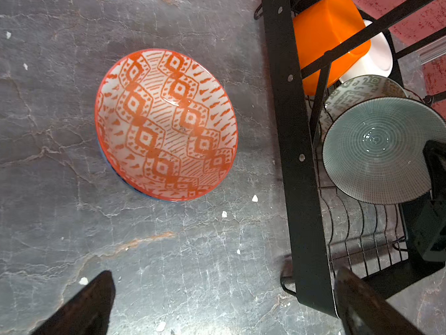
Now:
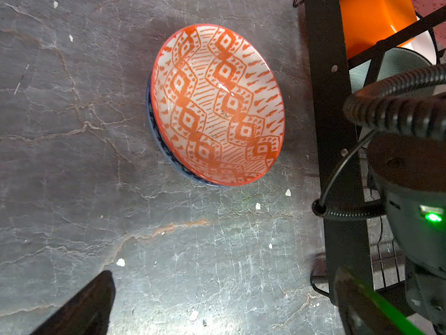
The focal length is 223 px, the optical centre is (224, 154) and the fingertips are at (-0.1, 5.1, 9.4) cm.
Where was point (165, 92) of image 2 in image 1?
[118, 114]
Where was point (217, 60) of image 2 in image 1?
[171, 80]
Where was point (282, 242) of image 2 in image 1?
[250, 246]
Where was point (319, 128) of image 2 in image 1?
[280, 135]
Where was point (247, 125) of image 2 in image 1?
[205, 138]
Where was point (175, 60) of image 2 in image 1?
[125, 84]
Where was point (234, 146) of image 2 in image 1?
[193, 160]
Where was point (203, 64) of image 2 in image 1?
[157, 84]
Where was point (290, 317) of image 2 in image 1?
[260, 318]
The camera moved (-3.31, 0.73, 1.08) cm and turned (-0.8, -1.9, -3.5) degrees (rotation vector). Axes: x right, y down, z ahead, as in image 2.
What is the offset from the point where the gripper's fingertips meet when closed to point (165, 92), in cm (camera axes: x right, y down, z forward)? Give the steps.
Same point in image 1: (118, 114)
Lens distortion: small
With the camera's turn undone = (118, 114) rotated by (0.8, 1.9, 3.5) degrees = (129, 105)
Shift in x = 129 - 165 = -36 px
Pixels from centre = 129 - 224 = -95 px
Depth = (focal length * move right - pixels from centre * move ahead) / shift = (223 * (-3.31) - (-95) * 1.08) / (-36) = (-738.13 - (-102.6)) / (-36) = -635.53 / (-36) = 17.7 cm
Right of the camera ~ -4.6 cm
Down from the camera ~ -4.6 cm
Offset = (right, down, depth) - fingertips = (-4.6, -4.6, 17.7) - (-0.1, 5.1, 9.4) = (-4.5, -9.7, 8.3) cm
Between the fingers? no
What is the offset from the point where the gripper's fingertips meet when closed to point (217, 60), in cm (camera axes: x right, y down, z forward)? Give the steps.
Same point in image 1: (171, 80)
Lens distortion: small
With the camera's turn undone = (171, 80) rotated by (0.8, 1.9, 3.5) degrees = (183, 74)
Shift in x = 183 - 217 = -34 px
Pixels from centre = 183 - 224 = -41 px
Depth = (focal length * move right - pixels from centre * move ahead) / shift = (223 * (-3.31) - (-41) * 1.08) / (-34) = (-738.13 - (-44.28)) / (-34) = -693.85 / (-34) = 20.4 cm
Right of the camera ~ -0.6 cm
Down from the camera ~ -8.0 cm
Offset = (right, down, depth) - fingertips = (-0.6, -8.0, 20.4) - (-0.1, 5.1, 9.4) = (-0.5, -13.1, 11.0) cm
Between the fingers? no
